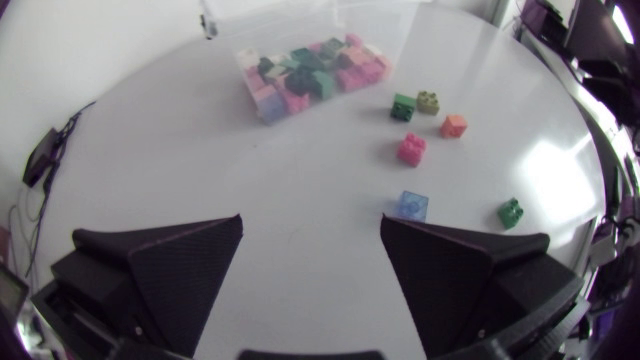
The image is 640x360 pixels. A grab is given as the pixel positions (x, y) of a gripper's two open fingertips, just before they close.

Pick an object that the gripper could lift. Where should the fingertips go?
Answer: [[433, 121], [468, 140]]

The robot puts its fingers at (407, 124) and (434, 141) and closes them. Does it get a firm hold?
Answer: No

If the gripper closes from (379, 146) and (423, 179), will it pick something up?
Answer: No

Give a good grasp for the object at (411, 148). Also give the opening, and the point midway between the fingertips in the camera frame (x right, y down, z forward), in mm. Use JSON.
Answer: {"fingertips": [[394, 141], [427, 161]], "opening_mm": 53, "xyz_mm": [133, -15, 279]}

